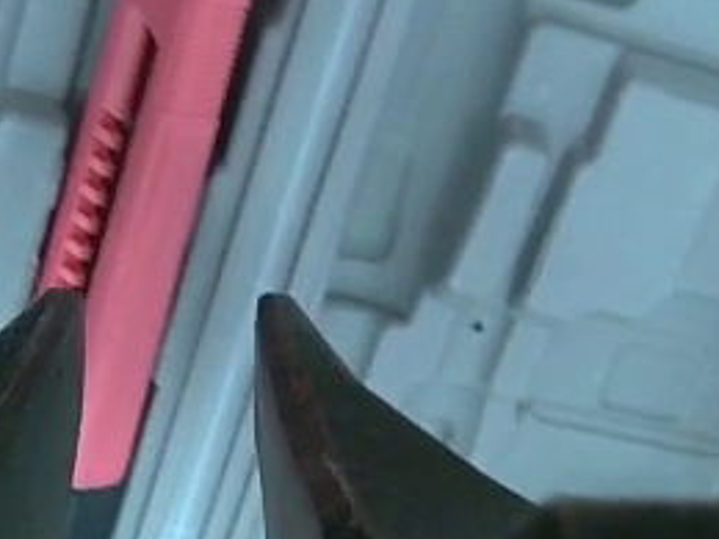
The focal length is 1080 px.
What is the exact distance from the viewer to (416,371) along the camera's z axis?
8.13 inches

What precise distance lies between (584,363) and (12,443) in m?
0.143

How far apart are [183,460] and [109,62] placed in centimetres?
7.2

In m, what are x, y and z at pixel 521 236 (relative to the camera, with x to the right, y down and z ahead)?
(0.028, -0.006, 0.195)

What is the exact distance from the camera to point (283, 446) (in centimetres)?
10.6

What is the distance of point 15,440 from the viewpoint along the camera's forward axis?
9.9 centimetres

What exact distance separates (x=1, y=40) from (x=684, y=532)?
0.512 ft

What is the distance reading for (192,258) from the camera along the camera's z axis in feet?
0.585

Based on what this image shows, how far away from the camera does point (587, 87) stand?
0.190 m

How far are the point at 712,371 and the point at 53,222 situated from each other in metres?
0.134

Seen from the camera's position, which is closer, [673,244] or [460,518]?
[460,518]

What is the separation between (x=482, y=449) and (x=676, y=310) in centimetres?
4.6

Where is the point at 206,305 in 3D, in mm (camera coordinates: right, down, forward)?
(-26, 6, 182)

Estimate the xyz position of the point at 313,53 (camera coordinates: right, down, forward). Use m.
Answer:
(-0.007, -0.034, 0.168)

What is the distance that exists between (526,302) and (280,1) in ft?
0.235

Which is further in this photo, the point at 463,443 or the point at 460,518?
the point at 463,443

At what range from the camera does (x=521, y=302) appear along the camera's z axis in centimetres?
20.0

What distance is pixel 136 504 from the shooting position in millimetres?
195

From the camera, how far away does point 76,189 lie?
17.4 centimetres

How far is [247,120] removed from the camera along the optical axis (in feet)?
0.562
